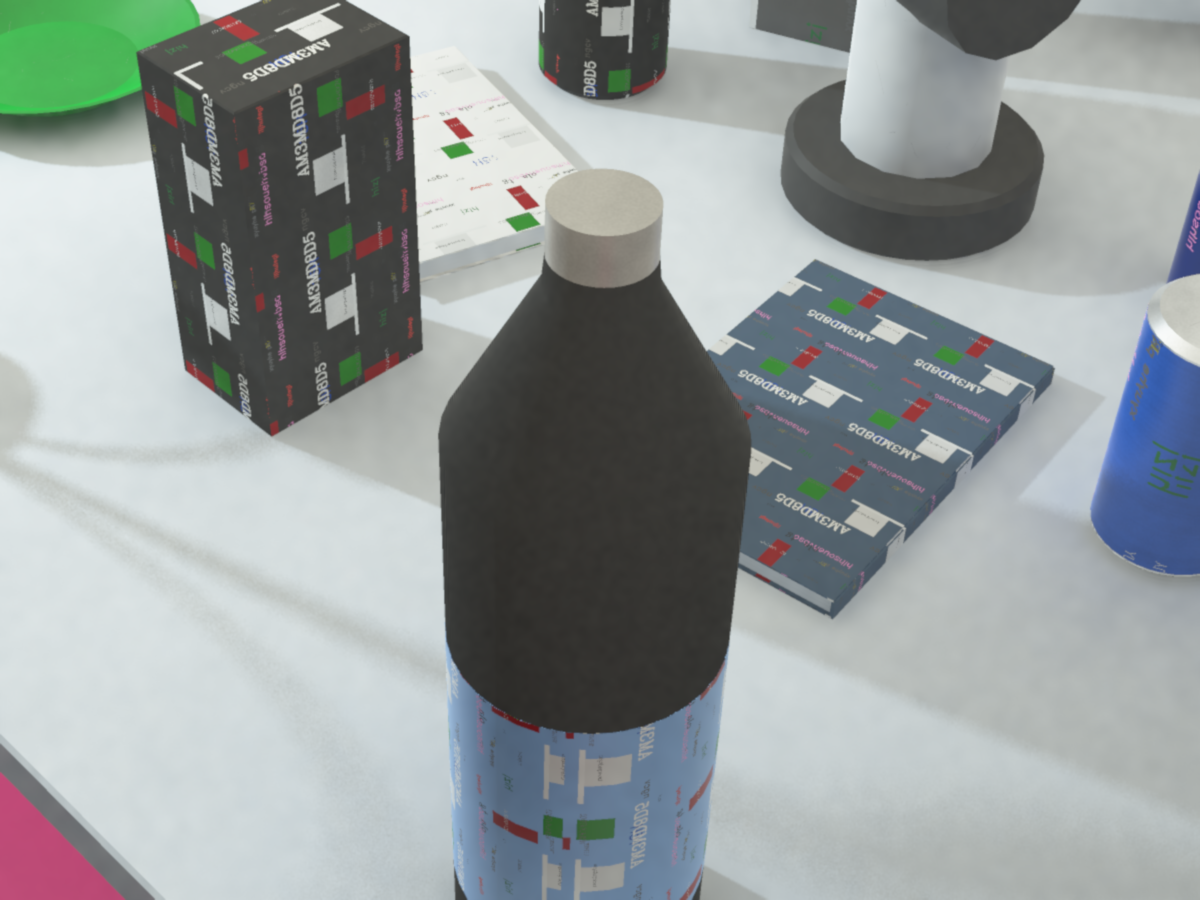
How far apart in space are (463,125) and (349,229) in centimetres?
23.2

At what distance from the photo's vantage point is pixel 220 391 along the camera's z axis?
0.878m

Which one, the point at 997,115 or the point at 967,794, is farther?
the point at 997,115

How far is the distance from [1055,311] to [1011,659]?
248 millimetres

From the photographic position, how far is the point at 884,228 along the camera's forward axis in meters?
0.968

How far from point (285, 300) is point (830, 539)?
263 millimetres

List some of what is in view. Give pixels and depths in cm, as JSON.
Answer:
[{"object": "bottle", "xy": [589, 570], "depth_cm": 49.3}]

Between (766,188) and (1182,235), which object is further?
(766,188)

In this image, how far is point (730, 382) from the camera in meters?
0.885

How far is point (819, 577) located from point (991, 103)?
0.312 metres

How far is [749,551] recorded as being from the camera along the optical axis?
2.626 feet

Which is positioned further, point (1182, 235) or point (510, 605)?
point (1182, 235)

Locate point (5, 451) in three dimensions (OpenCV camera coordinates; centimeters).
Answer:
(-27.3, 0.1, 84.9)

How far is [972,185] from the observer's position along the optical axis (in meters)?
0.975

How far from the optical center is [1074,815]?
0.714m

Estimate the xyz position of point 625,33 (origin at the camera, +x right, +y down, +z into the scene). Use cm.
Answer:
(1.5, -23.8, 105.9)

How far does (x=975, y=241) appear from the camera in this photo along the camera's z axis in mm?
976

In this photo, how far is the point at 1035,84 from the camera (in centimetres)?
112.2
